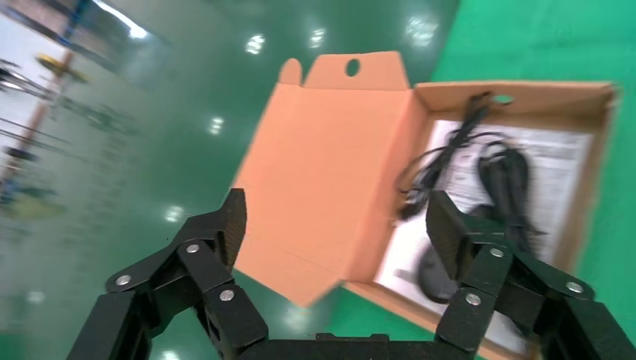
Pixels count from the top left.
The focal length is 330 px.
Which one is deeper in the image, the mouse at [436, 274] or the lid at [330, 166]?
lid
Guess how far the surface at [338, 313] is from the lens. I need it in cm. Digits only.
38.6
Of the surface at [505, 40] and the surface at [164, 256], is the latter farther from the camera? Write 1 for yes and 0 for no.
0
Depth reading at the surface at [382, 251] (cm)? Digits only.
37.3
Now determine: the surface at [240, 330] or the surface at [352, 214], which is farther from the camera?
surface at [352, 214]
